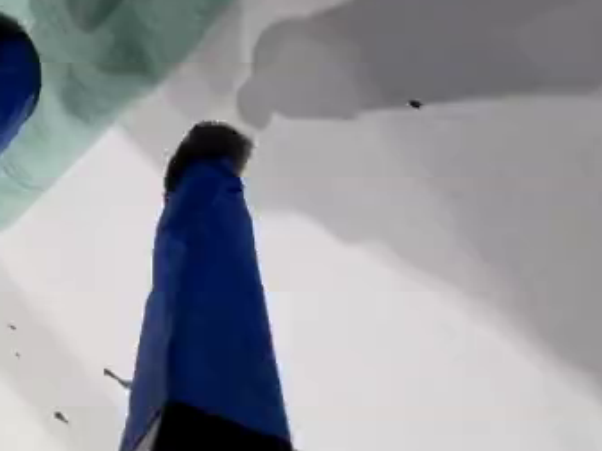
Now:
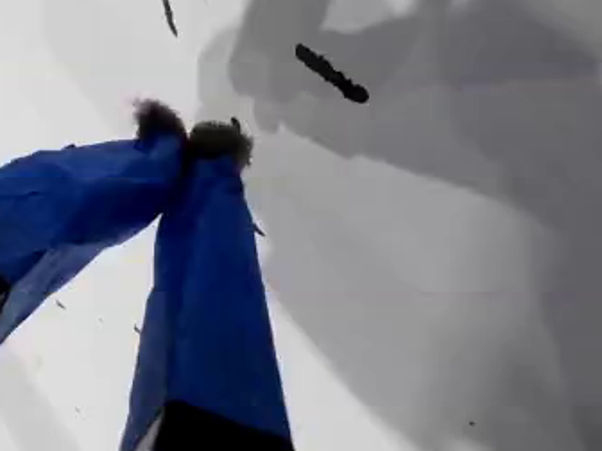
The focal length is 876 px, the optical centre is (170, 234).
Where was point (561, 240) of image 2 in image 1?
out of view
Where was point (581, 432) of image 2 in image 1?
out of view
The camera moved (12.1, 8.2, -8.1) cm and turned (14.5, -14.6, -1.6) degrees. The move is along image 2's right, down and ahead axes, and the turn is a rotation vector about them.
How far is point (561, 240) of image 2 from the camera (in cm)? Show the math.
In image 1: out of view, so can't triangulate
Estimated depth ≈ 14.6 cm
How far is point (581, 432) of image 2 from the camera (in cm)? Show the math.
In image 1: out of view, so can't triangulate
Estimated depth ≈ 15.5 cm
